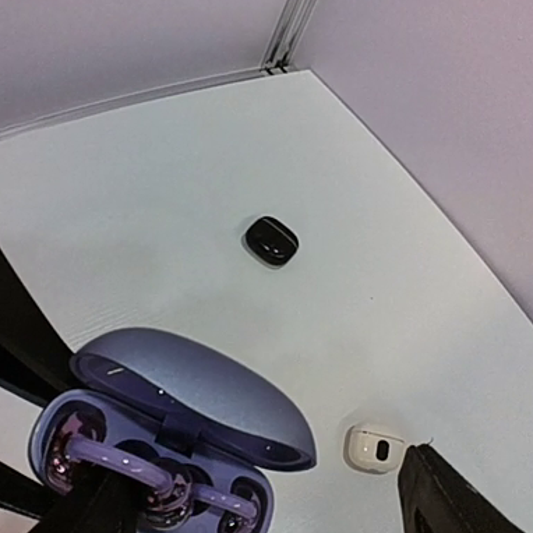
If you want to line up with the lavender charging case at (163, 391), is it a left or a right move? Left.
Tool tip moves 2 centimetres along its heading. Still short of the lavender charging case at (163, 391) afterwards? No.
